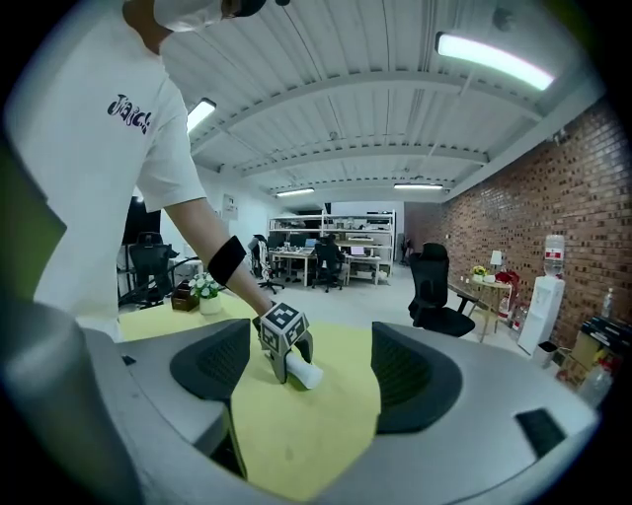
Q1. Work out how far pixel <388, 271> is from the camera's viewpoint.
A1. 12.5 ft.

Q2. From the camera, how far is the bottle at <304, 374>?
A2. 0.9 ft.

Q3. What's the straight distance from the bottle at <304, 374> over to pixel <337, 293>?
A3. 9.7 ft.

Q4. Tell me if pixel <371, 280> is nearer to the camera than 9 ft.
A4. No.

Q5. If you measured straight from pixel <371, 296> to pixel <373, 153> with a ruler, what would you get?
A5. 9.2 ft.

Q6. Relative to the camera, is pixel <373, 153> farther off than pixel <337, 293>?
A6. No.

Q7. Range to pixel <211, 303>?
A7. 1.9 ft.

